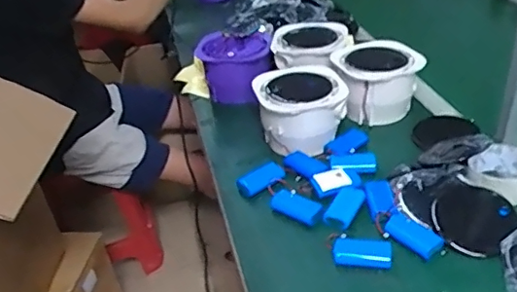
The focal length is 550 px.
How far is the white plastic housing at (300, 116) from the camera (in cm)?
89.3
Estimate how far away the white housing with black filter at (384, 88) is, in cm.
94.5
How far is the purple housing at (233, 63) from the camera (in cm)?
103.9
